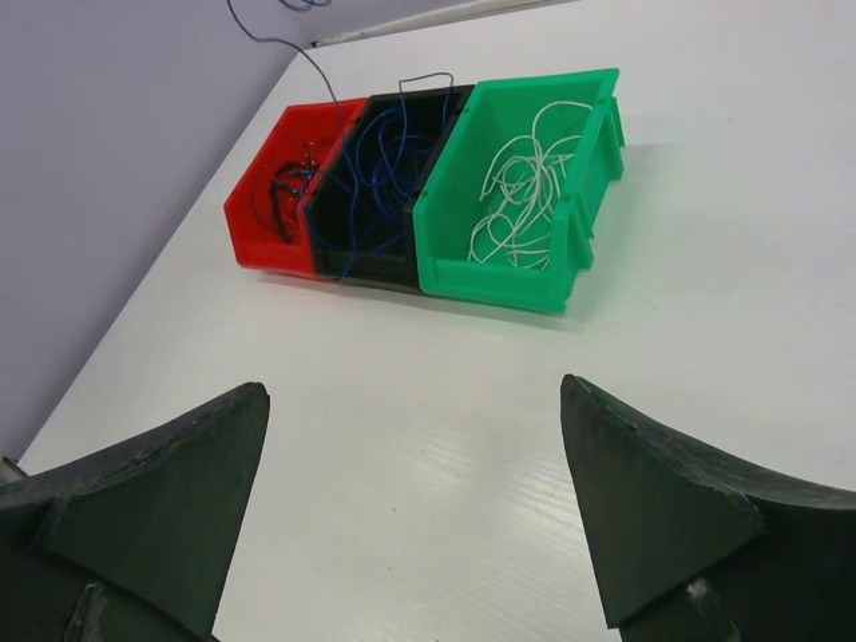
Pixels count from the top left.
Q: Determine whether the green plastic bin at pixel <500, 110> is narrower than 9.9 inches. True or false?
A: True
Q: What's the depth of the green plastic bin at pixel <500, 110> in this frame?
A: 17.5 inches
